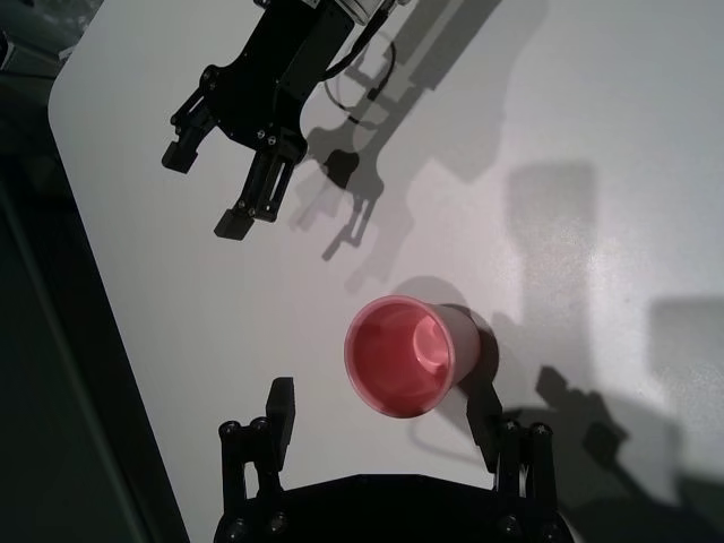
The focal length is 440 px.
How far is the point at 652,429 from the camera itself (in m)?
0.249

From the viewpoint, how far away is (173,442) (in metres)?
0.460

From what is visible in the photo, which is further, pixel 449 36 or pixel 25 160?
pixel 25 160

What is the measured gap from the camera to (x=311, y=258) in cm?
38.0

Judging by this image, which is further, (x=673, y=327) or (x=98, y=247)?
(x=98, y=247)

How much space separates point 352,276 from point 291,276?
0.063m

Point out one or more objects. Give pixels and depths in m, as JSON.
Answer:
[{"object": "cup", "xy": [398, 354], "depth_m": 0.301}]

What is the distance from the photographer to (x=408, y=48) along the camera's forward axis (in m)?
0.343

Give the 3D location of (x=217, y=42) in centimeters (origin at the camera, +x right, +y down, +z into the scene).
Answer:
(-14.6, -23.7, 45.7)

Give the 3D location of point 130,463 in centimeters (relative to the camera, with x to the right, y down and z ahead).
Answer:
(-43.9, 37.1, 84.7)

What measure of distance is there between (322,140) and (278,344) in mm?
182

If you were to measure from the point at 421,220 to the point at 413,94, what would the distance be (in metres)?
0.098

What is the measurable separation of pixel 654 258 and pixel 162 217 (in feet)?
1.499

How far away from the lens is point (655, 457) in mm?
247

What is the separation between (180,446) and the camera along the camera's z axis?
45.4cm

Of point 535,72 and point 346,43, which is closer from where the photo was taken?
point 535,72

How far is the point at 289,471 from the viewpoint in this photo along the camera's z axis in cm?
38.0

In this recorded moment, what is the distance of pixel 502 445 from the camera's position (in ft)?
0.452
